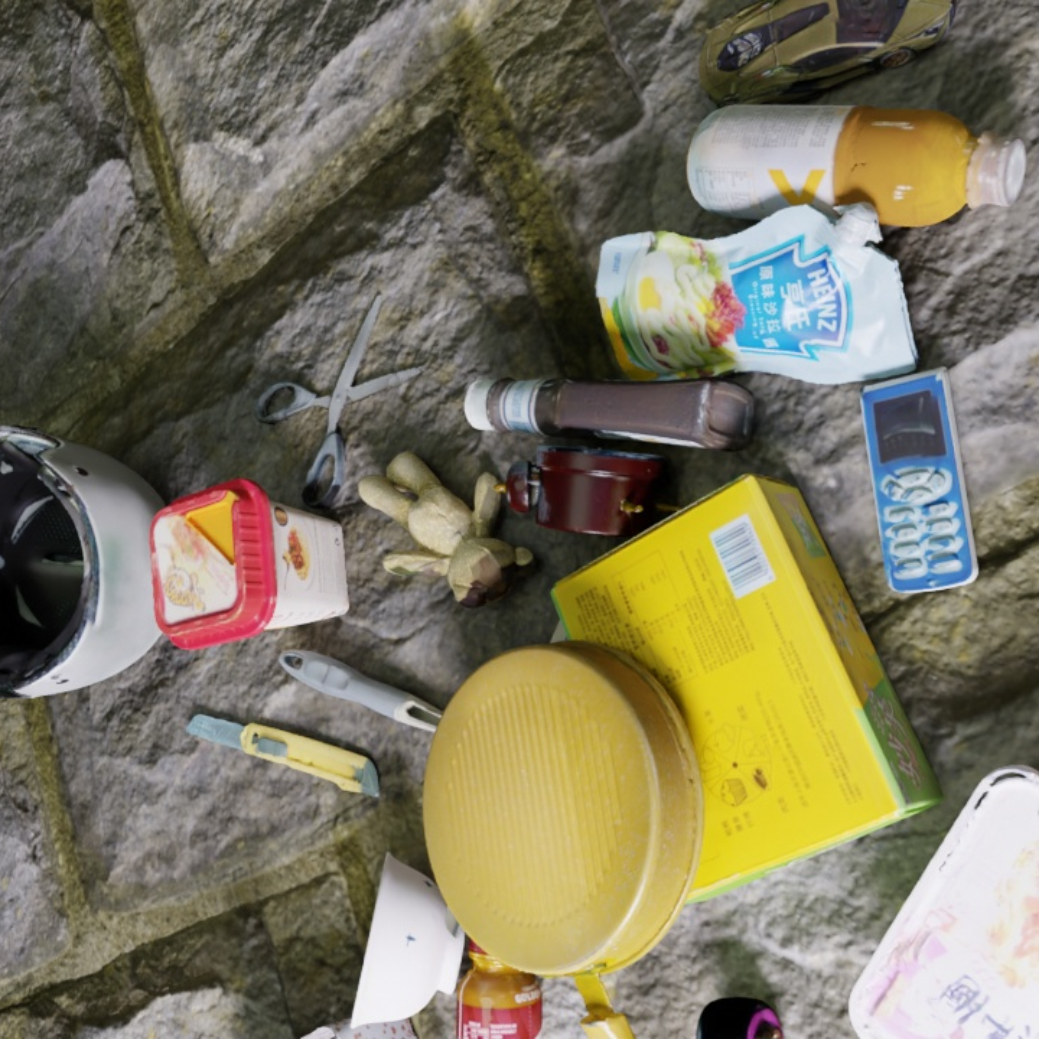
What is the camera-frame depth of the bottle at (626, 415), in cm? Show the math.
Edge pixels: (464, 411), (756, 415)
True size across the line of sight ≈ 18.9 cm
Apparent size = √((756 − 464)² + (415 − 411)²) = 292 px
Focal length ≈ 1320 px
Distance from the camera = focal length × true size ÷ apparent size = 1320 × 18.9 ÷ 292 = 85.4 cm
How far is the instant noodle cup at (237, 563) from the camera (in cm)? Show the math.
Edge pixels: (150, 563), (346, 563)
True size across the line of sight ≈ 14.9 cm
Apparent size = 346 − 150 = 196 px
Distance from the camera = focal length × true size ÷ apparent size = 1320 × 14.9 ÷ 196 = 100.3 cm
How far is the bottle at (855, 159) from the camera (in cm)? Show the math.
Edge pixels: (687, 153), (1026, 172)
True size across the line of sight ≈ 19.9 cm
Apparent size = √((1026 − 687)² + (172 − 153)²) = 340 px
Distance from the camera = focal length × true size ÷ apparent size = 1320 × 19.9 ÷ 340 = 77.3 cm
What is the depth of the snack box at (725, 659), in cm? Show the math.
Edge pixels: (660, 521), (819, 854)
True size across the line of sight ≈ 22.0 cm
Apparent size = √((819 − 660)² + (854 − 521)²) = 369 px
Distance from the camera = focal length × true size ÷ apparent size = 1320 × 22.0 ÷ 369 = 78.7 cm
